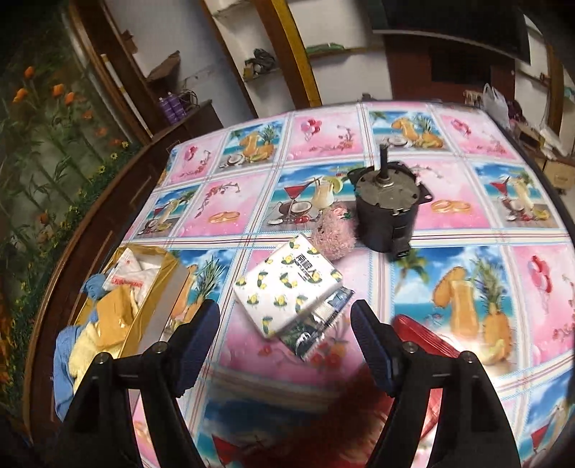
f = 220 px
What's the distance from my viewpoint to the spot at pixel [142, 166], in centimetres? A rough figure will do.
103 centimetres.

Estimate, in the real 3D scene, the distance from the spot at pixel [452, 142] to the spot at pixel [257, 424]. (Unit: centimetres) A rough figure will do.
44 centimetres.

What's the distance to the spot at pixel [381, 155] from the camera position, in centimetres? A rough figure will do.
15 centimetres.

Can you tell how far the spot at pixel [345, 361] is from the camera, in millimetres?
146 millimetres.

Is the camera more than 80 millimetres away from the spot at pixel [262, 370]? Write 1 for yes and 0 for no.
1

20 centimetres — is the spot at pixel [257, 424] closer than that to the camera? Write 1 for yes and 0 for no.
1

